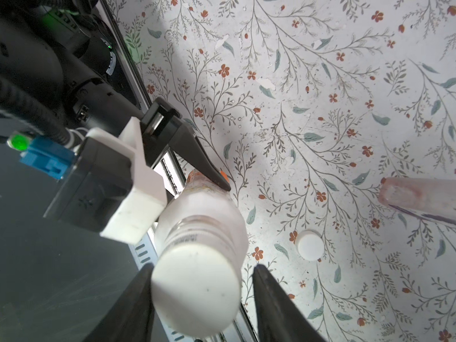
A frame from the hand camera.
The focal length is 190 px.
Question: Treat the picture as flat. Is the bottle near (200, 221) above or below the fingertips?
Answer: above

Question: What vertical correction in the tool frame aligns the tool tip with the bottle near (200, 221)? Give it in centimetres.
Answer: 2.2 centimetres up

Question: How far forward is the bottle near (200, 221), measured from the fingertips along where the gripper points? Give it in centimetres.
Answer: ~1.3 centimetres

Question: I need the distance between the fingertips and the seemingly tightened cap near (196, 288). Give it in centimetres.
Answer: ~1.8 centimetres

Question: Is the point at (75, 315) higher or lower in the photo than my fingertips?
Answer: lower

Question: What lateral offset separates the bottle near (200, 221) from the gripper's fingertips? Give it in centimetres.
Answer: 0.3 centimetres to the left

